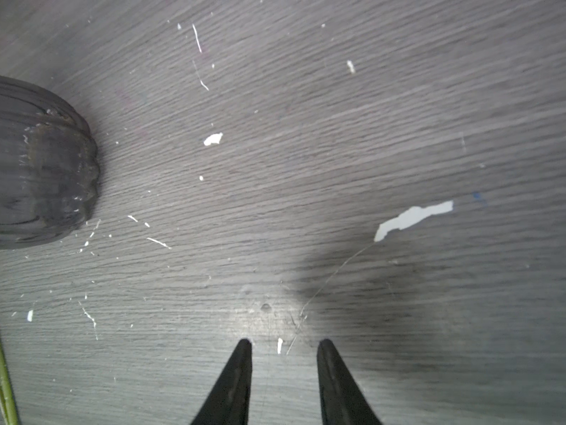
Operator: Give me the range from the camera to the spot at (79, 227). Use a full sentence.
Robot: The picture puts the spot at (79, 227) at a depth of 0.184 metres.
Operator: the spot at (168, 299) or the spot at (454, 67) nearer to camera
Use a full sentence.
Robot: For the spot at (168, 299) versus the spot at (454, 67), closer to the camera is the spot at (454, 67).
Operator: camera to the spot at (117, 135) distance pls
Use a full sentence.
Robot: The distance between the lens and the spot at (117, 135) is 0.166 metres.
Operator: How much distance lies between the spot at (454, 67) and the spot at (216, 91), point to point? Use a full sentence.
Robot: The spot at (454, 67) and the spot at (216, 91) sit about 0.116 metres from each other.
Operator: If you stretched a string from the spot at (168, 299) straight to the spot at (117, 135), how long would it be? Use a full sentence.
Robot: A string stretched from the spot at (168, 299) to the spot at (117, 135) would measure 0.111 metres.
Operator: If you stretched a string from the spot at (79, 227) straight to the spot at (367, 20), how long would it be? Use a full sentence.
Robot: The straight-line distance between the spot at (79, 227) and the spot at (367, 20) is 0.228 metres.
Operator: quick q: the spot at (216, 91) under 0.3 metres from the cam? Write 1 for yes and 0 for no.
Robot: 1
